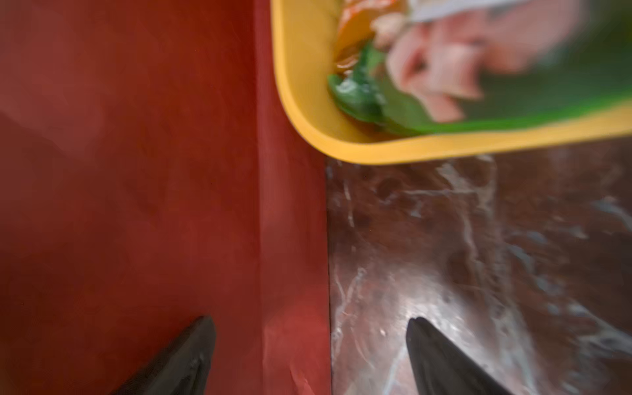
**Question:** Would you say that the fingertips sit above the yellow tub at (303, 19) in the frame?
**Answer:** no

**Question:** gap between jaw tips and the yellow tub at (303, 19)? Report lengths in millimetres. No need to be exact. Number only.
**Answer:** 130

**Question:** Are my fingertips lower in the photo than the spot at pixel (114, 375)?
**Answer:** no

